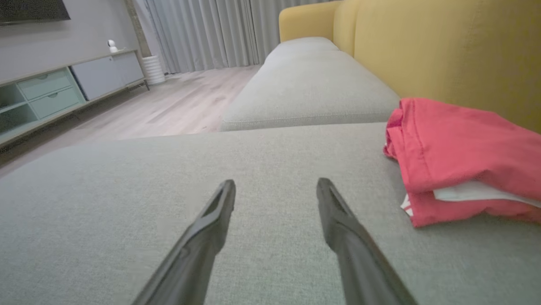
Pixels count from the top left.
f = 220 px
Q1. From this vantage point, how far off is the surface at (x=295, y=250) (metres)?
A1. 0.197

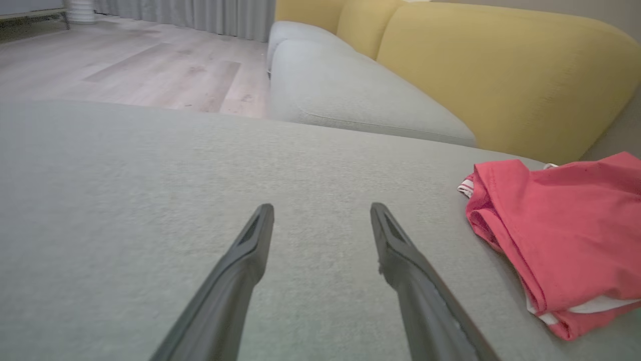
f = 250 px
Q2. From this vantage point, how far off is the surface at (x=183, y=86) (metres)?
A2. 1.384

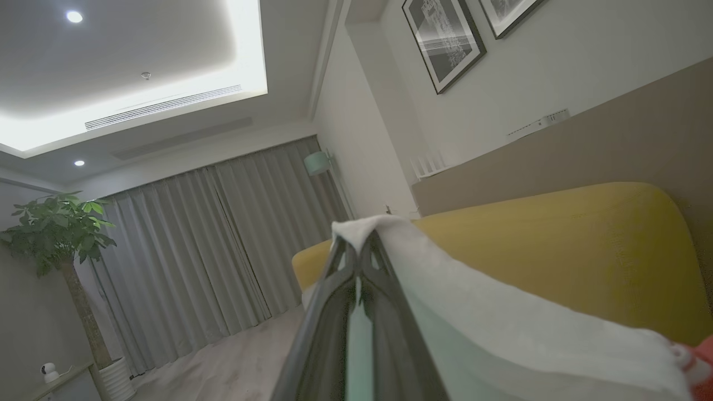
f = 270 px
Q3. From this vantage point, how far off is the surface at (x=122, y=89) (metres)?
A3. 2.209

